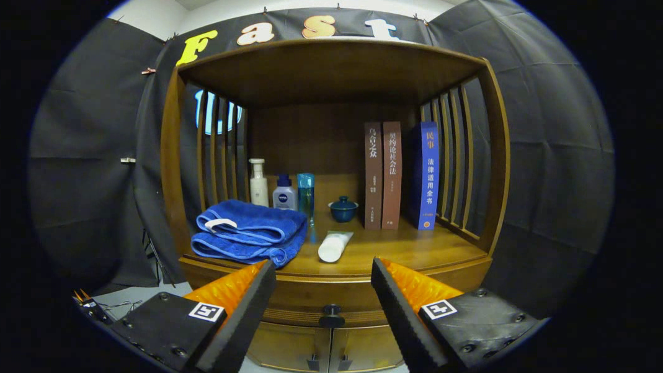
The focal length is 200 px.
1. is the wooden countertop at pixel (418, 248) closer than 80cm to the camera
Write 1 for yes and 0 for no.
1
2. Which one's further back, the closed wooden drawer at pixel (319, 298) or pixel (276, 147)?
pixel (276, 147)
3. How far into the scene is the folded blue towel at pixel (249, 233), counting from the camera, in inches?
11.6in
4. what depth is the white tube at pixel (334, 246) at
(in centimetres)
29.1cm
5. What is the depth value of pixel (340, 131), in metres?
0.566m
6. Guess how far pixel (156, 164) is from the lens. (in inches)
33.6in
